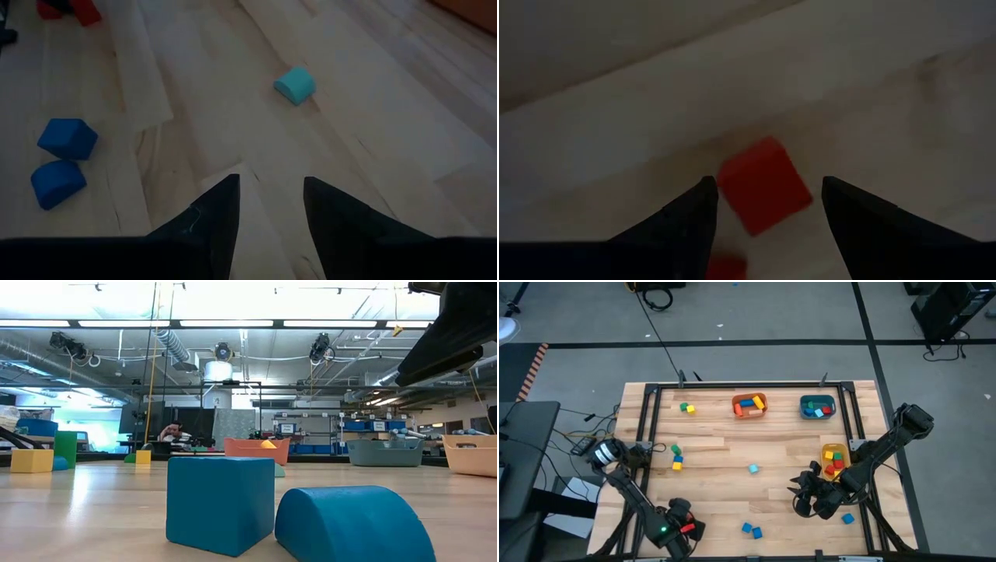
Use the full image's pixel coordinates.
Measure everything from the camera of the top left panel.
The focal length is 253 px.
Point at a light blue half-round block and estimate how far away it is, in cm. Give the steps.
Location: (295, 84)
Edge pixels: (283, 96), (310, 74)
Size in pixels = √((310 - 283)² + (96 - 74)²) = 35 px
Real size ≈ 3.4 cm
Distance from the camera = focal length × real size / size in pixels = 253 × 3.4 / 35 = 24.6 cm
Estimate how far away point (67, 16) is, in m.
0.384
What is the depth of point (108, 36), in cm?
35.0
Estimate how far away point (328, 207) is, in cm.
7.9
